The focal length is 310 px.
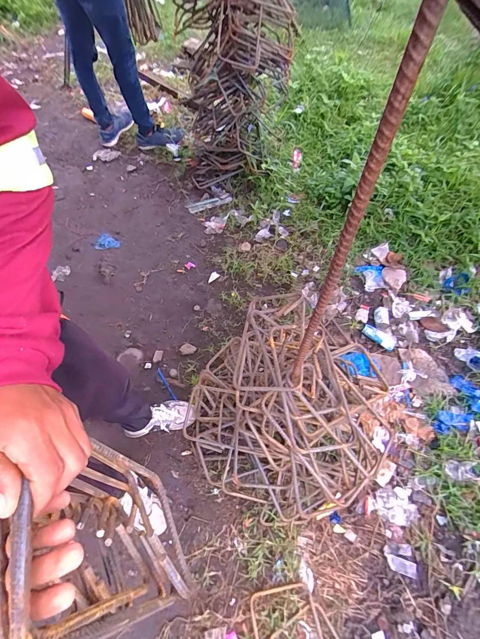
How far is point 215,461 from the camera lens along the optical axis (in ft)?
3.598

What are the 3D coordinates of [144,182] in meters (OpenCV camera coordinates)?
(-0.616, -0.877, 2.005)

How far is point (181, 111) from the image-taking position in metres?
2.360

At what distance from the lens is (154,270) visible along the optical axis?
1.581 metres

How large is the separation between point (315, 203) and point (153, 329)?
1.175m

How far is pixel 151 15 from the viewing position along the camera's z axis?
187.0 cm

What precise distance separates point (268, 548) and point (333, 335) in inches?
32.52

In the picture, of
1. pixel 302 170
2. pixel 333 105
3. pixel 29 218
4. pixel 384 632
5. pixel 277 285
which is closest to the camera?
pixel 29 218

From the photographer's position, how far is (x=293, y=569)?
3.065ft

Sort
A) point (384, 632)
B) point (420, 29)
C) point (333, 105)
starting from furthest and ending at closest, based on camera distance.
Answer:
point (333, 105) → point (384, 632) → point (420, 29)

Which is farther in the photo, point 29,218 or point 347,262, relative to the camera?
point 347,262

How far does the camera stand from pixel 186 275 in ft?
5.159

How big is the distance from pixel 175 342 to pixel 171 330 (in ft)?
0.222

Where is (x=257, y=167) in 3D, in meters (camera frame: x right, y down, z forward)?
(0.100, -0.877, 1.801)

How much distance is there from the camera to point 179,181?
197.1 centimetres

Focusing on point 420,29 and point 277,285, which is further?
point 277,285

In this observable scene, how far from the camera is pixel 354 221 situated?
0.358 metres

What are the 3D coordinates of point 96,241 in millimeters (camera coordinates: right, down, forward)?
(-789, -431, 1717)

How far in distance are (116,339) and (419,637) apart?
141.2 cm

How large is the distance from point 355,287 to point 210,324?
0.727 meters

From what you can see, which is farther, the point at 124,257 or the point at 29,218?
the point at 124,257

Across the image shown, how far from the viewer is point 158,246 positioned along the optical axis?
1.694m

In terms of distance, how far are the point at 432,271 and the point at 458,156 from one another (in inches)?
30.69
